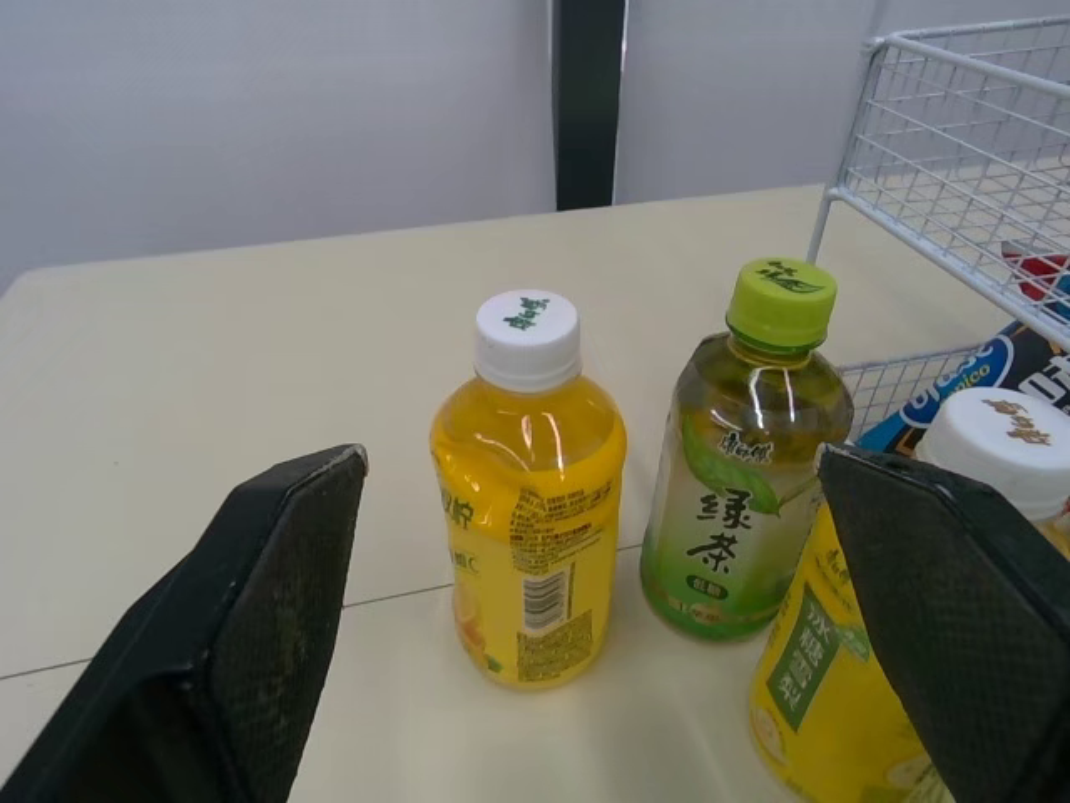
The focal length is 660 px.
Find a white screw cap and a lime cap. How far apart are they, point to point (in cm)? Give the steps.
White screw cap: pixel (525, 327), depth ≈ 18.1 cm
Lime cap: pixel (786, 296), depth ≈ 19.2 cm
Difference in the image plane ≈ 7.7 cm
Depth difference = 19.2 - 18.1 = 1.1 cm
Distance = √(difference in the image plane² + depth difference²) = √(7.7² + 1.1²) = 7.8 cm
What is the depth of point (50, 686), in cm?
26.1
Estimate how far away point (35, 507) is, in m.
0.338
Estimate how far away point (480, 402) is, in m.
0.199
